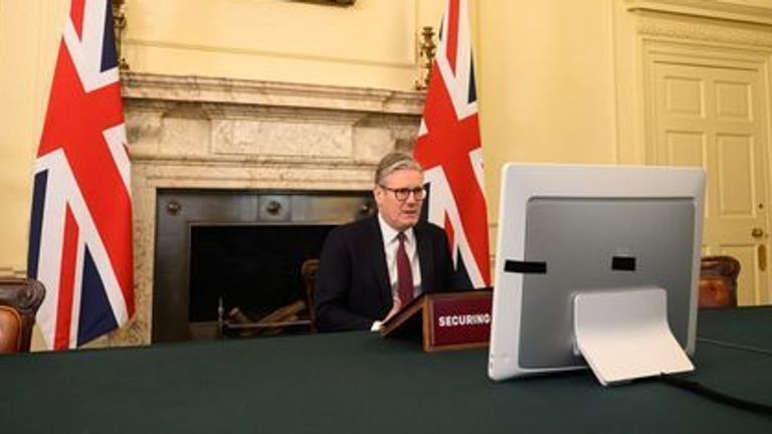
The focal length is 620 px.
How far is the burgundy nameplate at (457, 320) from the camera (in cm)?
133.0
